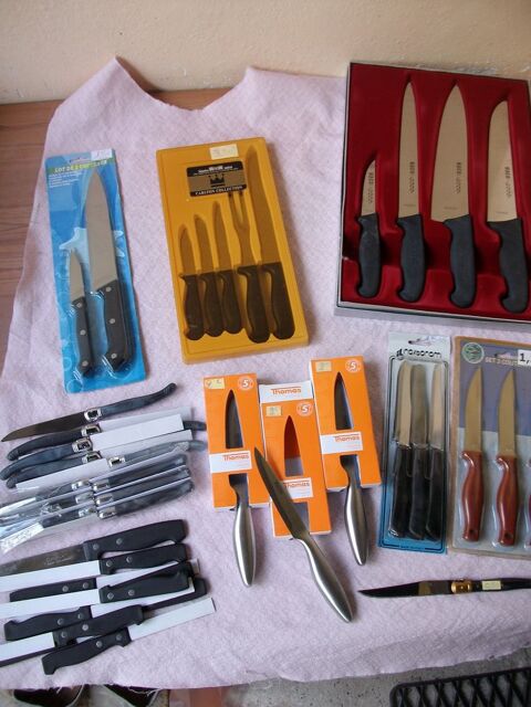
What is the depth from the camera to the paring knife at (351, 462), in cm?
78.8
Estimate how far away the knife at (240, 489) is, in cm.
77.6
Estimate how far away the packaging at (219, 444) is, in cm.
79.5
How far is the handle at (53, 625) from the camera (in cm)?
71.4
